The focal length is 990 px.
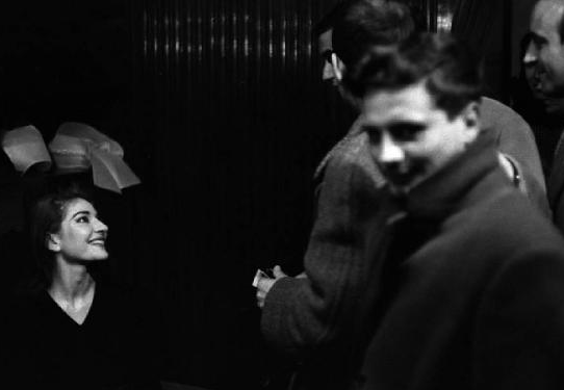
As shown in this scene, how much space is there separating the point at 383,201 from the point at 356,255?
0.57 feet

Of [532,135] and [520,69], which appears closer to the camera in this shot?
[532,135]

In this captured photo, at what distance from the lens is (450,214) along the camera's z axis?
2.10 meters

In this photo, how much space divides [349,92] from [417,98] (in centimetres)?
77

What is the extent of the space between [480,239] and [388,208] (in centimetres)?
28

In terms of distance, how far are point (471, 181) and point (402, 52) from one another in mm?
318

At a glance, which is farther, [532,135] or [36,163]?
[36,163]

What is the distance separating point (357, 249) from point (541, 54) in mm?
955

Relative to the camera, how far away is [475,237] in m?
2.04

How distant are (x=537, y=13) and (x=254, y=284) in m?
1.21

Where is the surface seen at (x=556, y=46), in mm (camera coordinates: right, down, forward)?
(830, -451, 2984)

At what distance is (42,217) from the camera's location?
4.28 metres

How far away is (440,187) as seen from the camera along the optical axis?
6.81 ft

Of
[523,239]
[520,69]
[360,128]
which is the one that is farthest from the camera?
[520,69]

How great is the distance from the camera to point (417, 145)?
83.4 inches

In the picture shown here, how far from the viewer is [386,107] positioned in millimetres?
2140

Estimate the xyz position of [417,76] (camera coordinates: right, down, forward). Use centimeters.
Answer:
(29, -25, 210)

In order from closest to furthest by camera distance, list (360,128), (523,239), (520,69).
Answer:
(523,239) < (360,128) < (520,69)

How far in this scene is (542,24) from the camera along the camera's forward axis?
9.84 ft

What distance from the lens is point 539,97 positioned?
10.3 ft

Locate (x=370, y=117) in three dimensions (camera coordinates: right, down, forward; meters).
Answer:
(0.20, -0.17, 2.18)

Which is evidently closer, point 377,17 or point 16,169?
point 377,17

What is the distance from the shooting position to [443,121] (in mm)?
2111
